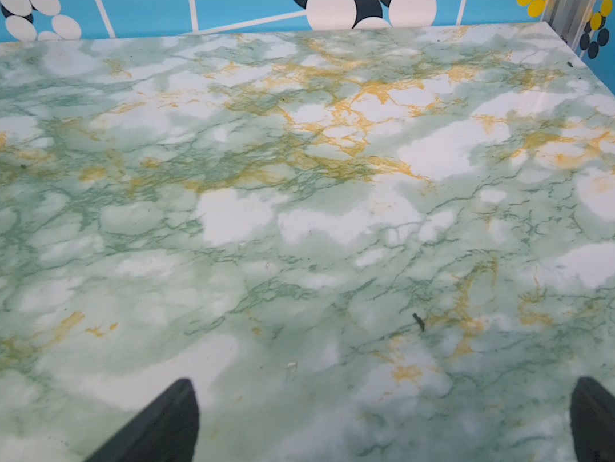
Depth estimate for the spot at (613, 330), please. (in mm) 173 mm or so.
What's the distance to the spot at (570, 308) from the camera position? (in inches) 7.2 in or so.
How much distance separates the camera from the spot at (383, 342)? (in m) Looks like 0.186 m.
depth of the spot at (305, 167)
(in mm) It's about 260 mm away.
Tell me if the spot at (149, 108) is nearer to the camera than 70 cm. Yes.
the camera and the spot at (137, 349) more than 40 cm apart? No.
